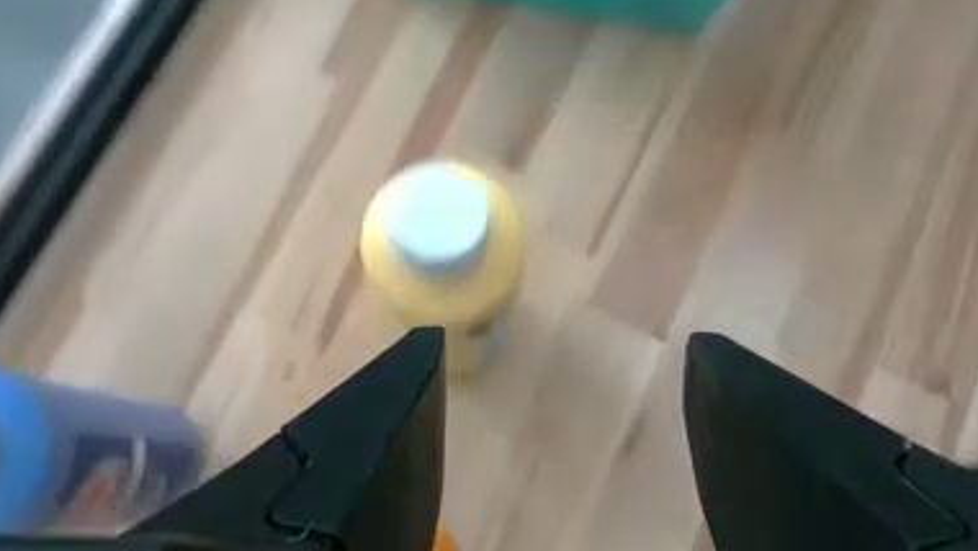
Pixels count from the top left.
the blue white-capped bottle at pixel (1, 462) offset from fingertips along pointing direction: 9cm.
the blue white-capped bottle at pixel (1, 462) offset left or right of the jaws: Left 14cm.
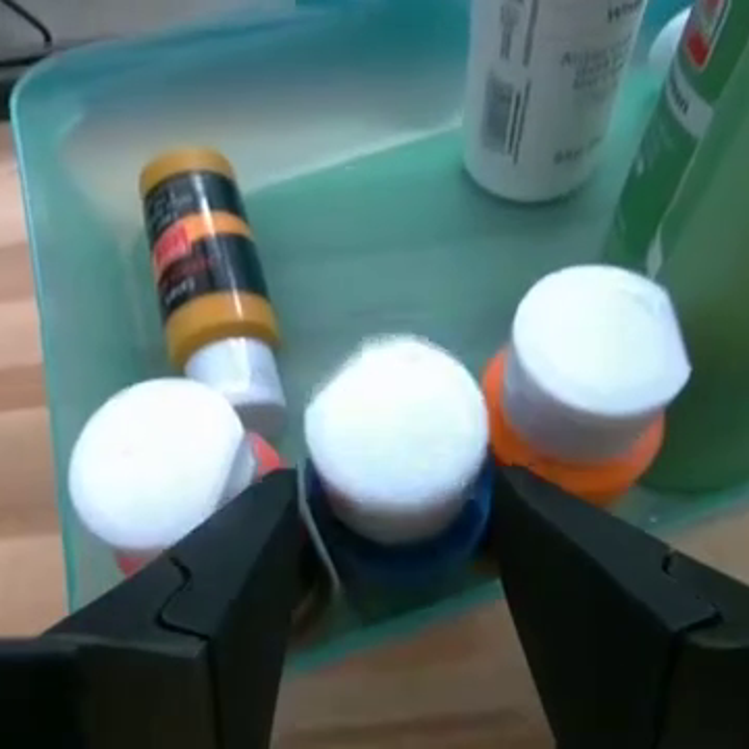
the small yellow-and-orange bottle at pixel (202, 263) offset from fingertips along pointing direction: 10cm.
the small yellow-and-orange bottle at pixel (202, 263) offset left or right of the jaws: Left 5cm.
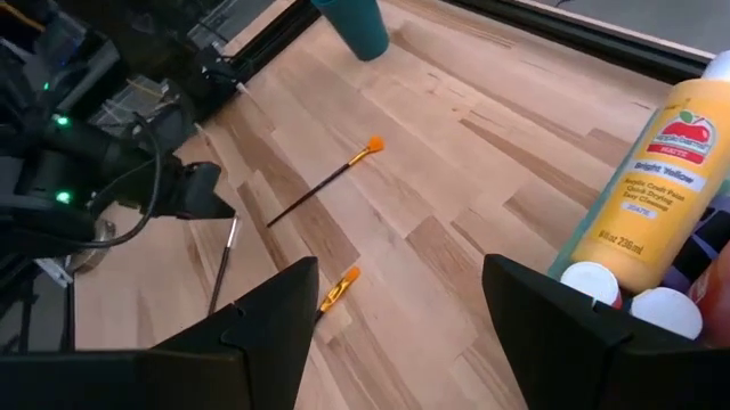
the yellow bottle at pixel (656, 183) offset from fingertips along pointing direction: 11cm.
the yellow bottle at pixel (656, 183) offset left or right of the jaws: Right 16cm.
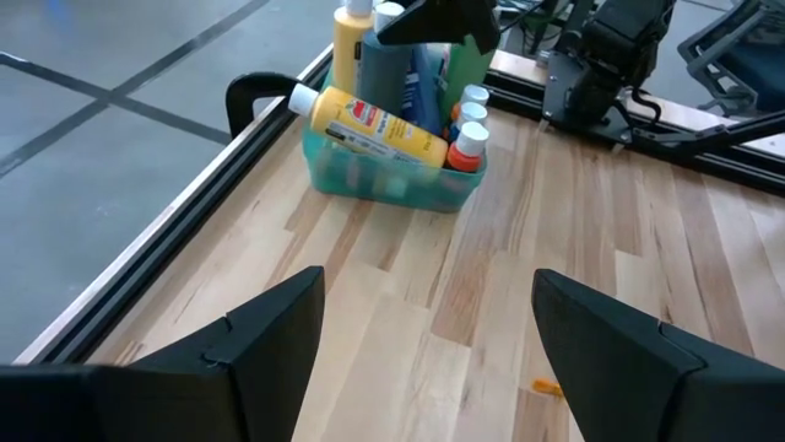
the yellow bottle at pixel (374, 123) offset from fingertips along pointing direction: 29cm.
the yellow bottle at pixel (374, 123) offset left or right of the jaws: Left 3cm.
